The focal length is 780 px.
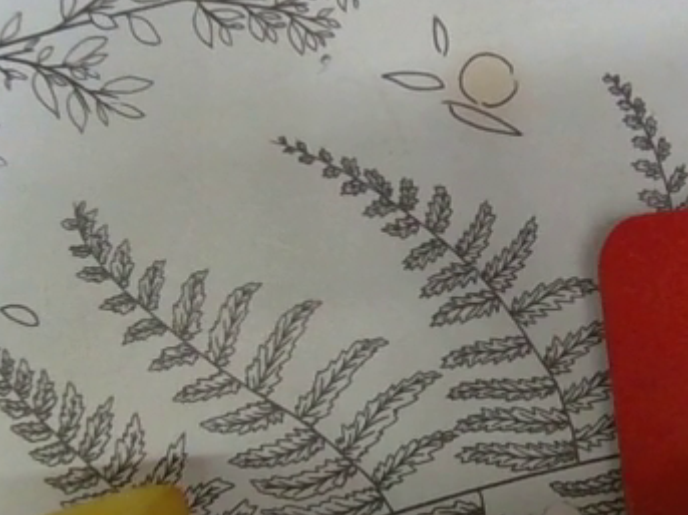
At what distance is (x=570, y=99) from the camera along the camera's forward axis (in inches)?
3.88

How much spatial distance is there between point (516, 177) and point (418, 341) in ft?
0.081

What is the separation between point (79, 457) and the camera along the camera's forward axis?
10.6cm

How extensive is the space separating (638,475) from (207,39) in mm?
79

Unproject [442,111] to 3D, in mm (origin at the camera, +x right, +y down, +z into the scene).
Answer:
(13, -19, 101)

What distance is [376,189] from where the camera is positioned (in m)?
0.102

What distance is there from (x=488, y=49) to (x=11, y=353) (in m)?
0.074

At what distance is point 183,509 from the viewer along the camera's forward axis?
0.310ft

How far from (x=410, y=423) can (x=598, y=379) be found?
0.081 ft

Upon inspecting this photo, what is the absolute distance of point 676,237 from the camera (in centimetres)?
9.5

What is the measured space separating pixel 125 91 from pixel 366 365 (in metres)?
0.048

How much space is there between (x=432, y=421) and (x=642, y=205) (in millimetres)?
39

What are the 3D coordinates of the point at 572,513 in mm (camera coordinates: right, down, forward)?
(29, 33, 98)

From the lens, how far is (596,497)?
9.8 centimetres

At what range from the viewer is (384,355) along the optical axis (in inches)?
3.98

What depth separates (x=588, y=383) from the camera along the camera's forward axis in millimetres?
98

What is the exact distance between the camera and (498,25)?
0.100 meters

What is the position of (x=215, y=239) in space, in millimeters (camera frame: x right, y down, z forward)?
(-16, -2, 104)
